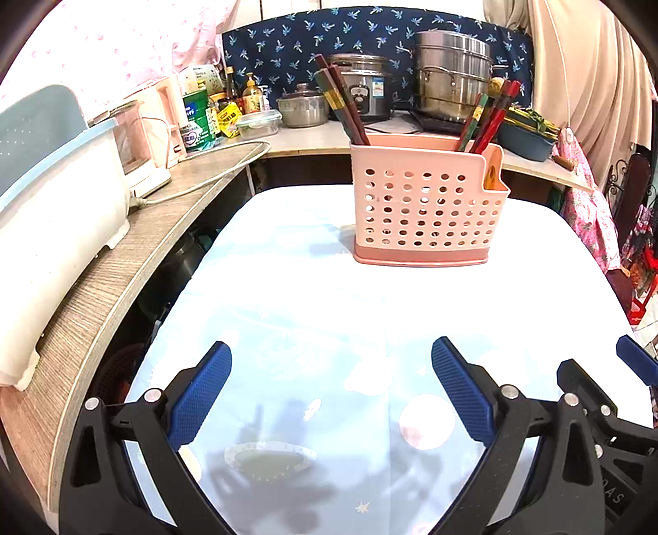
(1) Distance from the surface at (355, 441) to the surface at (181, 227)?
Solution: Somewhere around 329 mm.
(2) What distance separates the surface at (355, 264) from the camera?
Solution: That's 308 mm.
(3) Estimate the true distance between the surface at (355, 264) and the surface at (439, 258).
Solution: Just about 105 mm.
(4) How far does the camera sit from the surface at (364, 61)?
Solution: It's about 628 mm away.
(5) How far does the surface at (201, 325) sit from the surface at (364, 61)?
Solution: It's about 876 mm.
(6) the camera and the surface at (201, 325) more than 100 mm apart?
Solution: Yes.
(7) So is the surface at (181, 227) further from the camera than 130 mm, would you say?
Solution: Yes.
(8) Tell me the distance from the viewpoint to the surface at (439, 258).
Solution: Estimated at 290 mm.
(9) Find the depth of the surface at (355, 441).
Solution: It's roughly 162 mm from the lens.
